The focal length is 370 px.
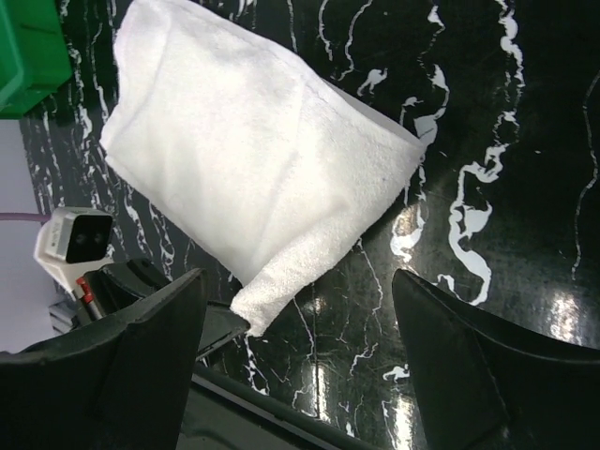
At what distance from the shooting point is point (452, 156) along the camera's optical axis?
0.218 m

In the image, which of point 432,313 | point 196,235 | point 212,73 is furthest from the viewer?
point 196,235

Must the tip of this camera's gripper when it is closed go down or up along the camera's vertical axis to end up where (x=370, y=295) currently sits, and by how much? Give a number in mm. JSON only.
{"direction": "down", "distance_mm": 30}

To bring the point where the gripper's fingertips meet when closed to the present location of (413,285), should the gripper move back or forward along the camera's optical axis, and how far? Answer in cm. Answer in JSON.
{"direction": "back", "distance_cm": 2.7}

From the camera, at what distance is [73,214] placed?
28.2cm

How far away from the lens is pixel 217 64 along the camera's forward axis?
301 mm

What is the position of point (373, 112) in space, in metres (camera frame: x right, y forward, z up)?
(0.042, 0.220, 0.070)

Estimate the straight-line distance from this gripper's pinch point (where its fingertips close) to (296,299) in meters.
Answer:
0.175

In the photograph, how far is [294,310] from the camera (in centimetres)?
32.4

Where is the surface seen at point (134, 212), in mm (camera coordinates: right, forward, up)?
(-208, 448, 20)

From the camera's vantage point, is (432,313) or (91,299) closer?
(432,313)

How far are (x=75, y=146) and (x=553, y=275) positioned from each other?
1.852ft

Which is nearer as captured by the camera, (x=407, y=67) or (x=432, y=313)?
(x=432, y=313)

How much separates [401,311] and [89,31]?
479 millimetres

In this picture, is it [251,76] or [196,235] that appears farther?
[196,235]

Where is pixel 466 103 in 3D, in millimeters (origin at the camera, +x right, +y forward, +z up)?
(93, 208, 72)

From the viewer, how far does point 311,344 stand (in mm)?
320

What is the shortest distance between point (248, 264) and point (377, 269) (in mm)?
113

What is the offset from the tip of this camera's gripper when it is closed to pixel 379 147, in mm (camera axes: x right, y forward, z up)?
(43, 54, 64)

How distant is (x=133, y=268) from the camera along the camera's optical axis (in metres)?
0.306

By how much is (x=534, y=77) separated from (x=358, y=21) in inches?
4.37

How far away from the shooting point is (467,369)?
0.267 feet

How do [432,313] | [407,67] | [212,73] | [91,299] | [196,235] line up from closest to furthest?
1. [432,313]
2. [407,67]
3. [91,299]
4. [212,73]
5. [196,235]

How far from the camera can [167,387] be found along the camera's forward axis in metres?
0.103

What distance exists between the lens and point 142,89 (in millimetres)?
353

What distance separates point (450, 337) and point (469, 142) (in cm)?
15.5

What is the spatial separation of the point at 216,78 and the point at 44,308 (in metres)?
0.663
